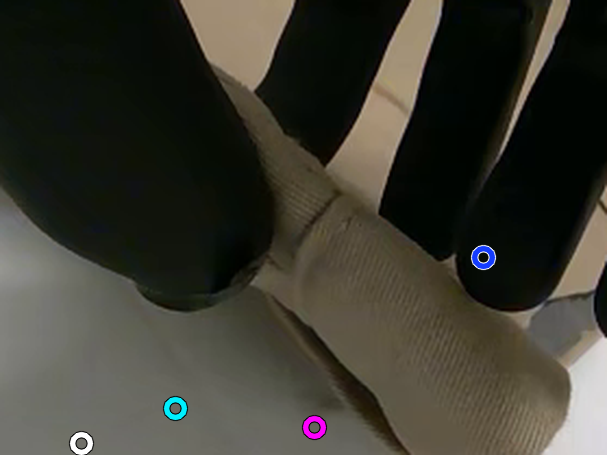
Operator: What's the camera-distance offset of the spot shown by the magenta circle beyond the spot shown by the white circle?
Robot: approx. 0.031 meters
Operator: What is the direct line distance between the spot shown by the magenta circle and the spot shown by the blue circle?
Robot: approx. 0.074 meters
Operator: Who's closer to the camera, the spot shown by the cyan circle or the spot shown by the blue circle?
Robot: the spot shown by the blue circle
